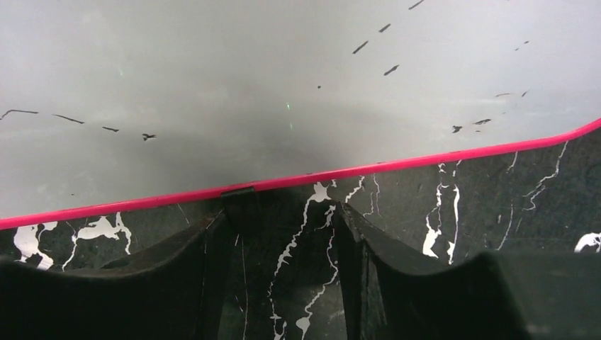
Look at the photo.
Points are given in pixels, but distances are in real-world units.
Determine the distance from the spot at pixel x=453, y=207 to the spot at pixel x=134, y=44.
~173 mm

Estimate how far from the lens the spot at pixel x=453, y=207 is.
Depth: 163 mm.

I'm trying to tell which is farther from the camera, the spot at pixel x=356, y=227 or the spot at pixel x=134, y=44.
The spot at pixel x=134, y=44 lies farther out.

